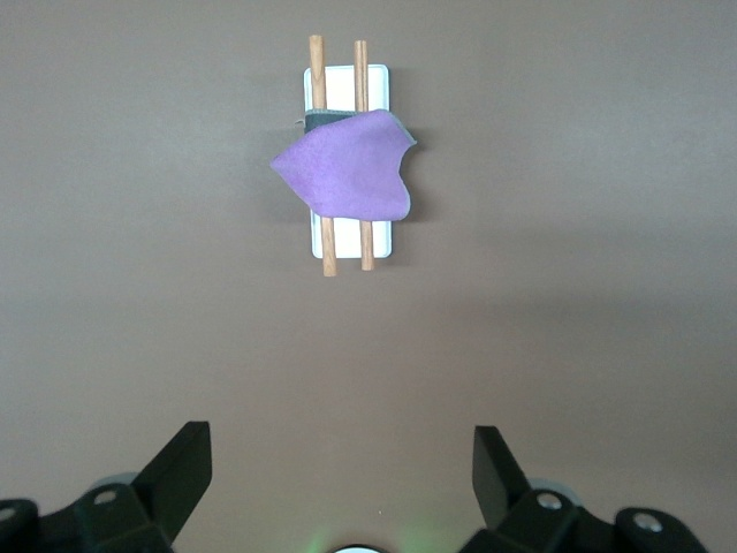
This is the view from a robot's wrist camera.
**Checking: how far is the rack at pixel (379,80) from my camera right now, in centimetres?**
54.8

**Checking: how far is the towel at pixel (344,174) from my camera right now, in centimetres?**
45.4

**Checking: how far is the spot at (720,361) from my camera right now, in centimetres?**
60.4

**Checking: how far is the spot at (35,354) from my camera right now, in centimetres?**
66.4

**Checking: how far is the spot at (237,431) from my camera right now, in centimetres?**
67.1

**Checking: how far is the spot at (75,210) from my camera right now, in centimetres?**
61.4

